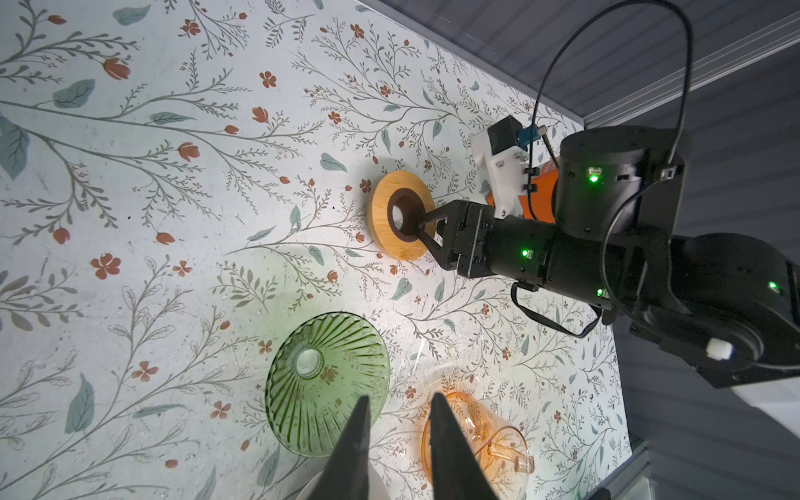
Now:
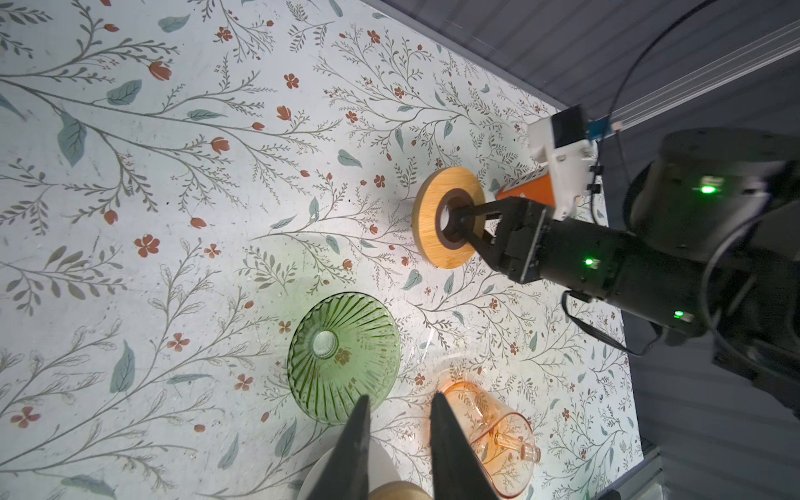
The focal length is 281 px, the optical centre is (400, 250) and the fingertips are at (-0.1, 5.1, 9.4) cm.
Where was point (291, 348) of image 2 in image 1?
[273, 370]
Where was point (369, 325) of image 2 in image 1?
[355, 344]
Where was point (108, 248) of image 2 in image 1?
[59, 271]
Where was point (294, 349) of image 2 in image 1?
[275, 370]
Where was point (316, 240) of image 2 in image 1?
[298, 251]
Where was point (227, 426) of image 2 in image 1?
[203, 459]
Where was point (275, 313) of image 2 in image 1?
[254, 333]
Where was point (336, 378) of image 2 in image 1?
[321, 400]
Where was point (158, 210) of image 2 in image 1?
[118, 226]
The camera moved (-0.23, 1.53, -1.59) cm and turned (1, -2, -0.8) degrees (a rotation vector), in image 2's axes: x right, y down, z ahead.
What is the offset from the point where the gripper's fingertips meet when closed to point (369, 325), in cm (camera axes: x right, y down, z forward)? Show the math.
In image 1: (355, 344)
Lens distortion: small
Corrected for the turn = (355, 344) rotated by (-1, 2, 0.8) degrees = (363, 348)
Shift in y = 348 - 325 = 23 px
Pixels from centre = 348 - 250 = 98 px
Depth = (focal length × move down - pixels from centre × move ahead) / shift = (281 × 1.53 - 98 × (-1.59)) / 23 = (429.93 - (-155.82)) / 23 = 585.75 / 23 = 25.5 cm
Right of the camera ≈ -2.8 cm
Down from the camera ≈ 6.4 cm
From the fingertips = (right, down, depth) - fingertips = (-2.8, 6.4, 25.5) - (-0.1, 5.1, 9.4) = (-2.7, 1.3, 16.1) cm
Would the fingertips close on that exact spot? no
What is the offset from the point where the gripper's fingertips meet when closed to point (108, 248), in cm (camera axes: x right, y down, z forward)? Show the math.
In image 1: (59, 271)
Lens distortion: small
Corrected for the turn = (59, 271) rotated by (-1, 2, 0.8) degrees = (82, 270)
Shift in x = 82 - 108 = -26 px
Pixels from centre = 82 - 400 = -318 px
Depth = (focal length × move right - pixels from centre × move ahead) / shift = (281 × (-0.23) - (-318) × (-1.59)) / (-26) = (-64.63 - 505.62) / (-26) = -570.25 / (-26) = 21.9 cm
Right of the camera = (x - centre x) × depth / focal length = (108 - 400) × 21.9 / 281 = -22.8 cm
Down from the camera = (y - centre y) × depth / focal length = (248 - 250) × 21.9 / 281 = -0.2 cm
From the fingertips = (right, down, depth) - fingertips = (-22.8, -0.2, 21.9) - (-0.1, 5.1, 9.4) = (-22.7, -5.3, 12.5) cm
Would the fingertips close on that exact spot? no
